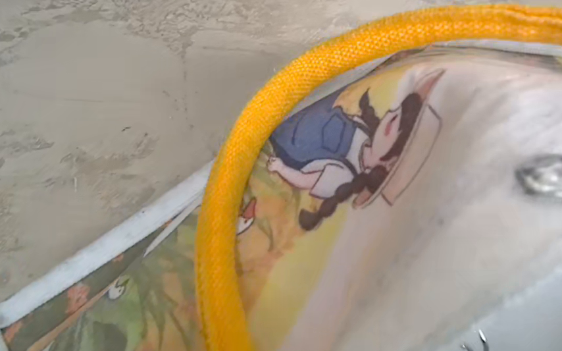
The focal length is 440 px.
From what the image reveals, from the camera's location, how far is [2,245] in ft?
1.15

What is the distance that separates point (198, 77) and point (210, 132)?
65 millimetres

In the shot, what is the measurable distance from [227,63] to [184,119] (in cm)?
7.4

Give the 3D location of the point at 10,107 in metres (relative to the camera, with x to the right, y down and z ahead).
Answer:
(-0.232, -0.058, 0.414)

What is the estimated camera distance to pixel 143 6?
1.574ft

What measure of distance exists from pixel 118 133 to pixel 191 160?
69 mm

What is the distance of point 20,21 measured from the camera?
1.539 ft

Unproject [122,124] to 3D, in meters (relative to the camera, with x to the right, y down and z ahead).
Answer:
(-0.135, -0.043, 0.402)

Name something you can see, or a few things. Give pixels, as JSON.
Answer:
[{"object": "yellow handle", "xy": [217, 243]}]

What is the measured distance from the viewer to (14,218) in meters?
0.36

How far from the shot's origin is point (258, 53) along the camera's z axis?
1.463 feet

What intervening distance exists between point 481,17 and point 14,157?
37.4cm

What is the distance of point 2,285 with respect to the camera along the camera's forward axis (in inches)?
13.19

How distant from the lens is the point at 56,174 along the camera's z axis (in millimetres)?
378

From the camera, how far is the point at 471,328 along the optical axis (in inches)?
2.84
